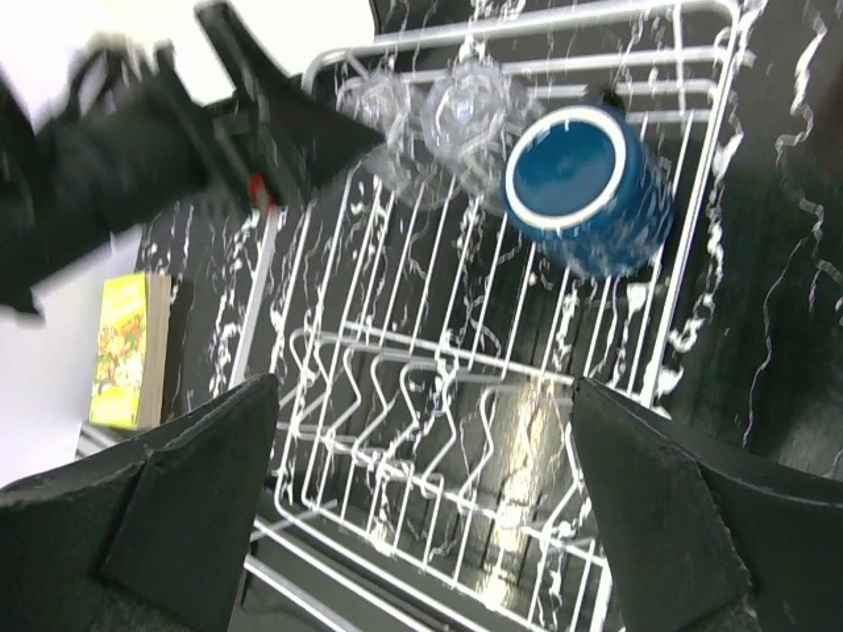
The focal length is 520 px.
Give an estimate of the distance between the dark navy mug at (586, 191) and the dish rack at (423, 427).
about 24.8 cm
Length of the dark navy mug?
about 11.1 cm
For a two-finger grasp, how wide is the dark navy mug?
about 7.7 cm
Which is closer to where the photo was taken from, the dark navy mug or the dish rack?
the dark navy mug
